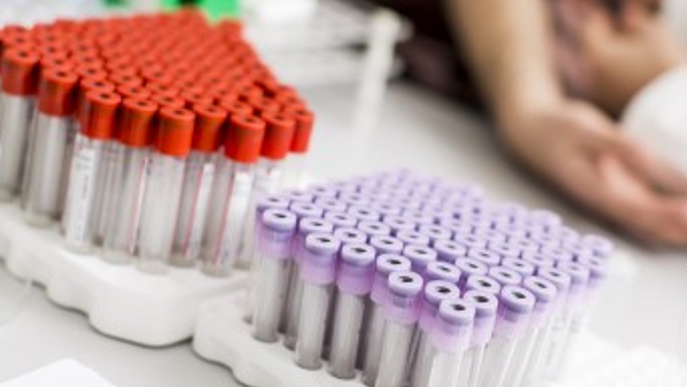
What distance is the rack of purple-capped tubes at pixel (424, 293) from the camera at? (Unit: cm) about 98.4 centimetres
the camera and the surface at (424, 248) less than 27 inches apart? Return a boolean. false
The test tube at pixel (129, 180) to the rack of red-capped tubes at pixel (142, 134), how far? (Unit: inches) about 1.2 inches
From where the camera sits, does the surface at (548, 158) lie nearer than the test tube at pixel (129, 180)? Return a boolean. false
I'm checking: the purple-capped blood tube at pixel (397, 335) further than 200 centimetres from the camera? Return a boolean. false
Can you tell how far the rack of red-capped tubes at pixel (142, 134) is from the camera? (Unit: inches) about 41.0 inches
